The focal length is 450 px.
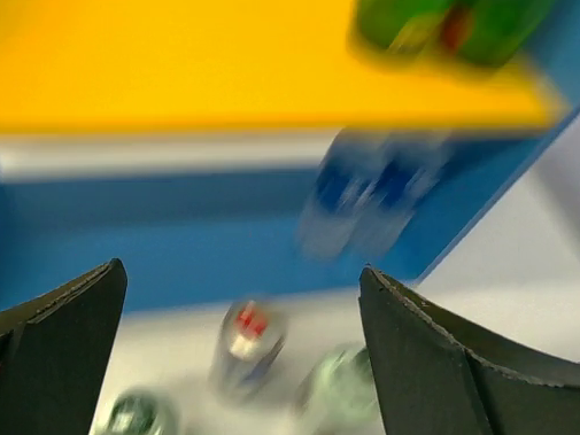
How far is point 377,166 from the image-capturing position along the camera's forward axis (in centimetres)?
42.1

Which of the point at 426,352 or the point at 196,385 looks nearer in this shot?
the point at 426,352

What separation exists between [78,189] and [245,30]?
0.313 metres

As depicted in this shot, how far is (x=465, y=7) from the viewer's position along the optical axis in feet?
1.117

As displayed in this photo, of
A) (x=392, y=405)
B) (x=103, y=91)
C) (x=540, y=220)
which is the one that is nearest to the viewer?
(x=392, y=405)

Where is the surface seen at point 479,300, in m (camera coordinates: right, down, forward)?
(0.230, 0.101, 0.562)

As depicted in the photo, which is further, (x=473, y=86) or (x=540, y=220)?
(x=540, y=220)

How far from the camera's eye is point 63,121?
0.235 meters

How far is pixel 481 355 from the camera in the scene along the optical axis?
3.16 inches

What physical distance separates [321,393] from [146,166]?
34.8 centimetres

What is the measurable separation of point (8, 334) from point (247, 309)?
0.880ft

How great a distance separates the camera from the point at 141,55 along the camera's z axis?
0.909ft

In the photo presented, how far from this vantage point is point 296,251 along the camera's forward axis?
1.747ft

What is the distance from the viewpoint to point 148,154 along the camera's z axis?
1.867 feet

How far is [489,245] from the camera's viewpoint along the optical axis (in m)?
0.616

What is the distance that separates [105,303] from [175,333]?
0.346m

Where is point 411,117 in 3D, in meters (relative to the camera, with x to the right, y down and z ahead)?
(0.081, -0.067, 0.307)

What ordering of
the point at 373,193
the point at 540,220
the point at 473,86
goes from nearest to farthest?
the point at 473,86
the point at 373,193
the point at 540,220

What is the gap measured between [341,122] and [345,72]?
4.2cm

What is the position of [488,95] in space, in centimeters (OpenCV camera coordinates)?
(14.3, -8.8, 33.3)

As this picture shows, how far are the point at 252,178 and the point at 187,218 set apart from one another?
0.342ft

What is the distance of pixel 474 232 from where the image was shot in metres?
0.624

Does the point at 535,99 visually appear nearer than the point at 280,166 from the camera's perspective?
Yes
